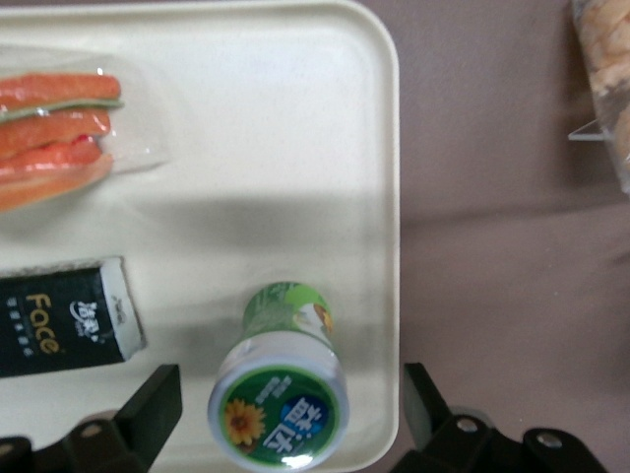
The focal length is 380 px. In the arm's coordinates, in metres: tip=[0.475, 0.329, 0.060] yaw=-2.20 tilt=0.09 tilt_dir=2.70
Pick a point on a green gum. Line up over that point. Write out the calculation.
Green gum: at (283, 390)
Spot straight below the gripper: (295, 367)
Gap right in the image ≈ -0.004 m
Gap up in the image ≈ 0.000 m
Image right, in the arm's axes = (cos(yaw), sin(yaw)) = (cos(-2.20), sin(-2.20)) = (-0.589, -0.808)
Image up, in the arm's axes = (-sin(yaw), cos(yaw)) = (0.808, -0.589)
Move = gap right * image right + gap up * image up = -0.004 * (-0.589, -0.808) + 0.000 * (0.808, -0.589) = (0.002, 0.003) m
Goal = tip + move = (0.475, 0.329) + (0.002, 0.003) = (0.477, 0.332) m
Length of the move = sqrt(0.002^2 + 0.003^2) = 0.004 m
Lined up already (within 0.02 m)? 0.004 < 0.02, so yes
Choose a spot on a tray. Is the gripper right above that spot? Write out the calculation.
Tray: at (295, 118)
Spot straight below the gripper: (295, 367)
Gap right in the image ≈ 0.000 m
Gap up in the image ≈ 0.103 m
Image right, in the arm's axes = (cos(yaw), sin(yaw)) = (cos(-2.20), sin(-2.20)) = (-0.589, -0.808)
Image up, in the arm's axes = (-sin(yaw), cos(yaw)) = (0.808, -0.589)
Move = gap right * image right + gap up * image up = 0.000 * (-0.589, -0.808) + 0.103 * (0.808, -0.589) = (0.083, -0.061) m
Goal = tip + move = (0.475, 0.329) + (0.083, -0.061) = (0.558, 0.268) m
Length of the move = sqrt(0.083^2 + (-0.061)^2) = 0.103 m
Lined up (within 0.02 m)? 0.103 >= 0.02, so no
